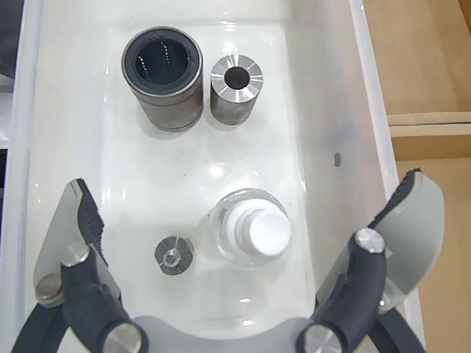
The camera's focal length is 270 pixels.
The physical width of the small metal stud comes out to 0.023 m.
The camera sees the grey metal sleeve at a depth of 0.191 m.
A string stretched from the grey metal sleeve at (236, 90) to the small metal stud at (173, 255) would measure 0.119 m.
